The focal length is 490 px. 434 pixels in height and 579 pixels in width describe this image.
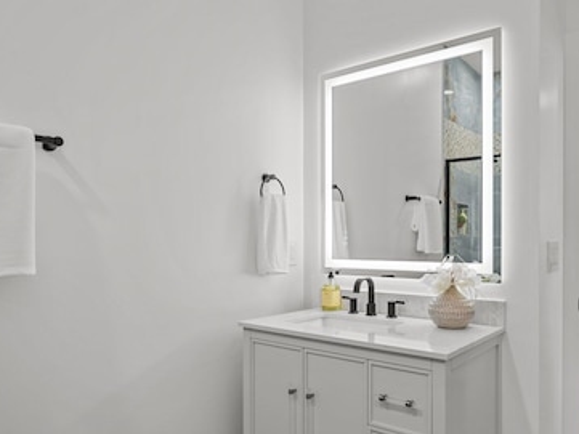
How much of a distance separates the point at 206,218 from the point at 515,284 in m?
1.29

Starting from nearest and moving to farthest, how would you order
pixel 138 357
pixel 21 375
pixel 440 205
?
pixel 21 375 < pixel 138 357 < pixel 440 205

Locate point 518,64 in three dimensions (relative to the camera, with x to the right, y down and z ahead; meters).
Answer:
(0.91, -0.60, 1.87)

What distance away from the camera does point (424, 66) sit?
224 cm

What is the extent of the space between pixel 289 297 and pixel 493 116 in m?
1.29

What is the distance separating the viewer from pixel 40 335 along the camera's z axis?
5.25 ft

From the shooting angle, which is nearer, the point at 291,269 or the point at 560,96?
the point at 560,96

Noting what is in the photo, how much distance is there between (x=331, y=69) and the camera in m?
2.52

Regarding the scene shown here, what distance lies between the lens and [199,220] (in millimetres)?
2068

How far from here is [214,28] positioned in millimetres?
2159

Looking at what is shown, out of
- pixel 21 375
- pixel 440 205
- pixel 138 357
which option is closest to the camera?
pixel 21 375

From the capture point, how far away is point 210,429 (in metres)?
2.06

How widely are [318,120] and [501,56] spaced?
96cm

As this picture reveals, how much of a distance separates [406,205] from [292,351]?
932mm

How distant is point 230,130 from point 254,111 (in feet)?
0.64

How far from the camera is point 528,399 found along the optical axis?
5.76 ft

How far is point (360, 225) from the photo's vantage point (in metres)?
2.47

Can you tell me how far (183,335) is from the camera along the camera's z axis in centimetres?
199

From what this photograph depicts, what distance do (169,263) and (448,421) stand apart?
1.18 meters

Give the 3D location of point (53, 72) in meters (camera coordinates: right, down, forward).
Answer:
(-0.75, -0.46, 1.67)

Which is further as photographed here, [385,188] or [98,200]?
[385,188]

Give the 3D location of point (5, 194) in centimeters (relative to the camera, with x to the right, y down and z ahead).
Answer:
(-78, -6, 144)
